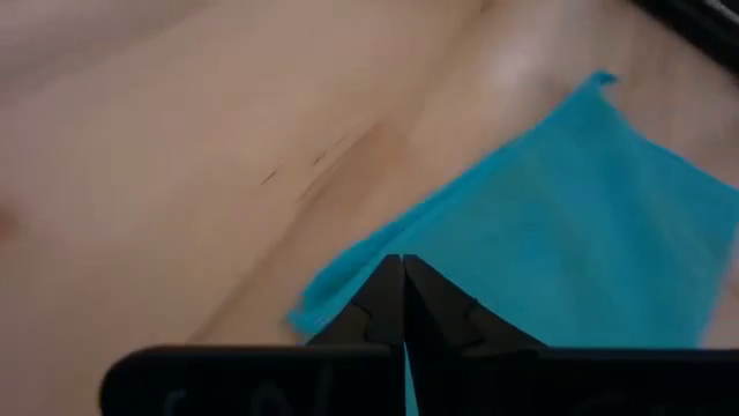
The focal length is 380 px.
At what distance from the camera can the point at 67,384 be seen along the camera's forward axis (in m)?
0.10

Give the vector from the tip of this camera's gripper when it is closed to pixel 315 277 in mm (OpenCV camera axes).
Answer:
(-31, 5, 26)

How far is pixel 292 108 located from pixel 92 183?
7.9 centimetres

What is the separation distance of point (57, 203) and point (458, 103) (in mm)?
184

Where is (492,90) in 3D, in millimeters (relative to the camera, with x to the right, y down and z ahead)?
(73, -74, 228)

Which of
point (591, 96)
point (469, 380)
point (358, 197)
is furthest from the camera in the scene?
point (591, 96)

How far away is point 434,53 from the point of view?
22.0 centimetres

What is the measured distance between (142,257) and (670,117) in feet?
1.29

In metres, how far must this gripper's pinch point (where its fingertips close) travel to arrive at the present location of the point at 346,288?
0.04

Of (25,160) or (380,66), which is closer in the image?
(25,160)

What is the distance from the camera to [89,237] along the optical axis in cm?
11.4

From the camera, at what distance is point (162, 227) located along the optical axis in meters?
0.12

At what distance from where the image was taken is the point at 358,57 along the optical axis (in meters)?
0.19

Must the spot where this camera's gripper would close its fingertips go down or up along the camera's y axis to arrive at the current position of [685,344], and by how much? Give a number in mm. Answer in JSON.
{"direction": "down", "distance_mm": 52}

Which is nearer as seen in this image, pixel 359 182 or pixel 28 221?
pixel 28 221

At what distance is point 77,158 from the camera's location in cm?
12.3

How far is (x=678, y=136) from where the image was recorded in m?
0.30

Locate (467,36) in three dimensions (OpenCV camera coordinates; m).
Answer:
(0.062, -0.116, 0.245)

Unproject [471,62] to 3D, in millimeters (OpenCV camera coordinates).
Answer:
(62, -93, 232)

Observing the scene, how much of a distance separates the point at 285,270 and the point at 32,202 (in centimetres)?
7.9

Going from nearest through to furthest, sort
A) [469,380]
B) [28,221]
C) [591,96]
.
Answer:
1. [469,380]
2. [28,221]
3. [591,96]

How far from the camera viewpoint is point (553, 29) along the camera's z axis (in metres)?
0.30

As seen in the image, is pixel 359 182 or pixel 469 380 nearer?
pixel 469 380

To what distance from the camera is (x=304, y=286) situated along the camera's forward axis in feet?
0.44

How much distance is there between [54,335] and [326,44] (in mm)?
160

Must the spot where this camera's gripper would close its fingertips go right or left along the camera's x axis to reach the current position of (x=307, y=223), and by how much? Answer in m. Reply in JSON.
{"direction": "left", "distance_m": 0.035}

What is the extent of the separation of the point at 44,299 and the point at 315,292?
0.256 ft
